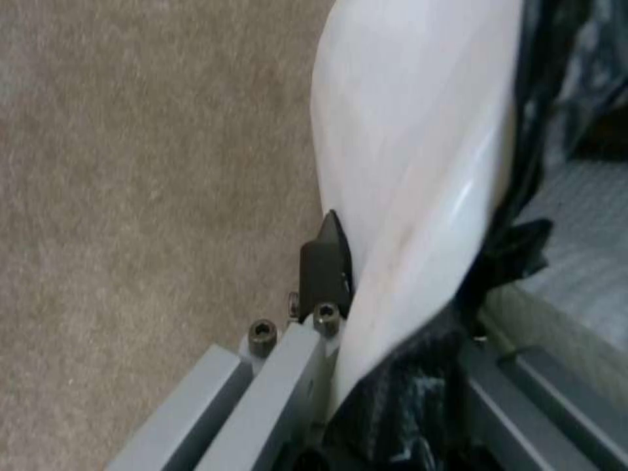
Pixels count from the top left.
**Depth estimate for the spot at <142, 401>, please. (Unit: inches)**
Estimated at 12.5 in.

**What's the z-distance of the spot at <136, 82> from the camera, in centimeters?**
Its depth is about 31.2 cm.

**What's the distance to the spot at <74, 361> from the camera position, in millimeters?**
That's 293 mm.

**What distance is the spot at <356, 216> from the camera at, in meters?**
Depth: 0.117 m.

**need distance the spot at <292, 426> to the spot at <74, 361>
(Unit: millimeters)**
Approximately 313 mm.

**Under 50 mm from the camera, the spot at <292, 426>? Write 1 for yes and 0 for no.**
0

